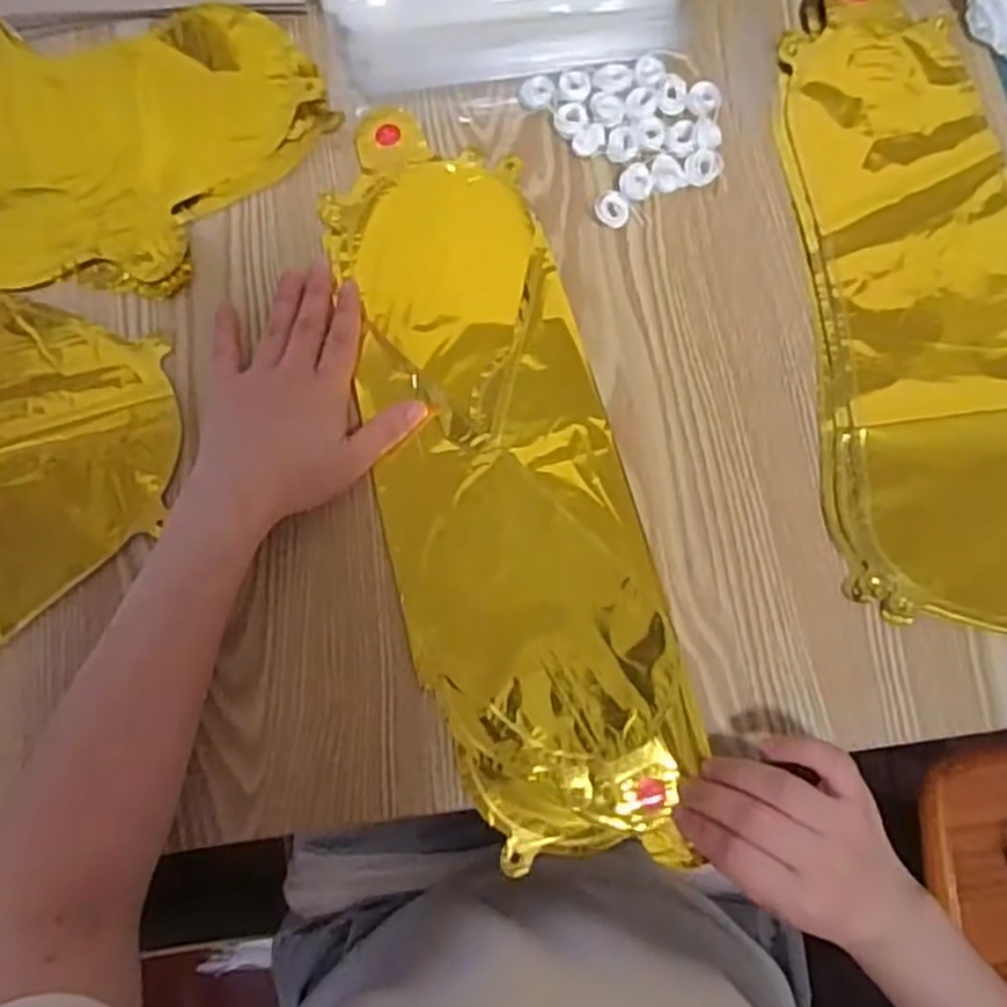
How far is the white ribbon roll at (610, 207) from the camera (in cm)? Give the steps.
Opposite edges: (612, 190), (612, 229)
True size ≈ 2.3 cm
Size in the image = 229 − 190 = 39 px
Focal length ≈ 810 px
Distance = focal length × true size / size in the image = 810 × 2.3 / 39 = 47.8 cm
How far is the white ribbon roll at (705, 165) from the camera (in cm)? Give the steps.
Opposite edges: (683, 167), (722, 167)
True size ≈ 2.3 cm
Size in the image = 722 − 683 = 39 px
Distance = focal length × true size / size in the image = 810 × 2.3 / 39 = 47.8 cm
